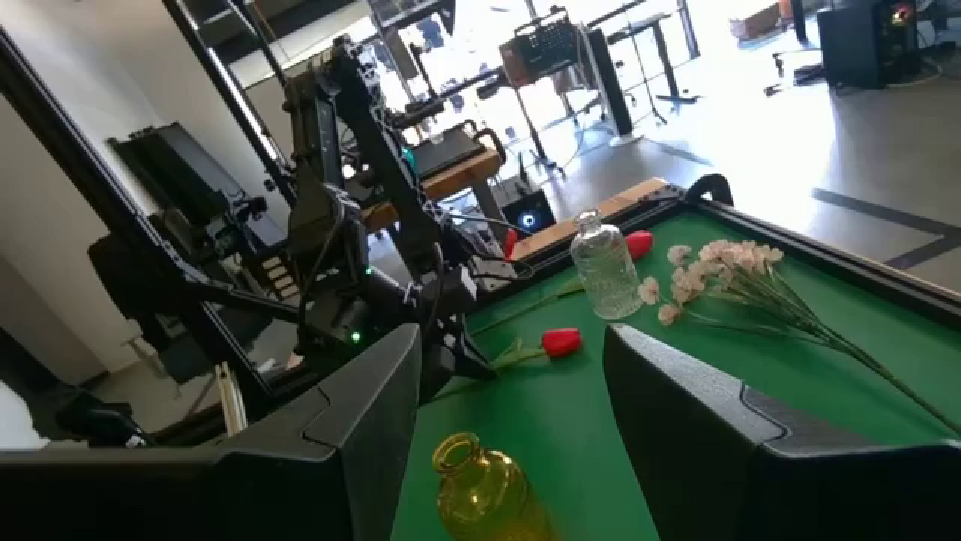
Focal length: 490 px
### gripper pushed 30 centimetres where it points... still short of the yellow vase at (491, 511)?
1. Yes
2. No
2

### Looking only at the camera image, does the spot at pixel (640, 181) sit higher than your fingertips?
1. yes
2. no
1

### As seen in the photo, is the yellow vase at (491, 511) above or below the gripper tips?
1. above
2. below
2

